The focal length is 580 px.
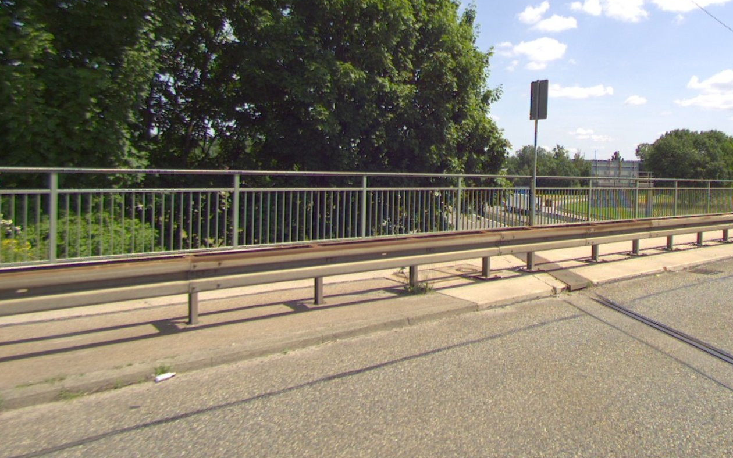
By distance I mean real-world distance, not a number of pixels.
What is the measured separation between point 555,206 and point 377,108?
16.5ft

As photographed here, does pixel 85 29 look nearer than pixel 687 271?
No

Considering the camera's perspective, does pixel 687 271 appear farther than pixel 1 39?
No

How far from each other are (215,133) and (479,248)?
13.3 meters

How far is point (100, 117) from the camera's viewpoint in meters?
10.6

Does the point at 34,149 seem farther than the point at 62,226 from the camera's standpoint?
Yes

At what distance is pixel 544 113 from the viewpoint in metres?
13.1

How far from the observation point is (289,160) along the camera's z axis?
15084mm

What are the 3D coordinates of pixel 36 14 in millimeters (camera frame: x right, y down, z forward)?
(-5326, -3364, 9719)

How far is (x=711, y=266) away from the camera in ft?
30.7

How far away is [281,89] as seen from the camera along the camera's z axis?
14.2m

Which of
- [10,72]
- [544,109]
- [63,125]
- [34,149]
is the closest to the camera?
[10,72]

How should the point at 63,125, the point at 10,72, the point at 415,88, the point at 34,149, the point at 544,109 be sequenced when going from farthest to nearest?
1. the point at 415,88
2. the point at 544,109
3. the point at 34,149
4. the point at 63,125
5. the point at 10,72

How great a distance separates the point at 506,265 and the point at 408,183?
5407mm

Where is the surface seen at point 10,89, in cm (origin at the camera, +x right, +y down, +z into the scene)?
(-532, -204, 913)

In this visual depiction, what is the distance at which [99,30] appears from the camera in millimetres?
10213

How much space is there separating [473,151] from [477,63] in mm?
4783

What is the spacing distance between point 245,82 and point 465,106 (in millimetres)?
5167

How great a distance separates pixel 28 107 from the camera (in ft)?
31.1

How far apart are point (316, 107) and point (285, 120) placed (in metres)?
1.37

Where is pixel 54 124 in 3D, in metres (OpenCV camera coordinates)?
(-5.16, -1.69, 10.10)

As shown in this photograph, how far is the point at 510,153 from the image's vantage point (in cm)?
1579

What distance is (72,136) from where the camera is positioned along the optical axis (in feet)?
34.2
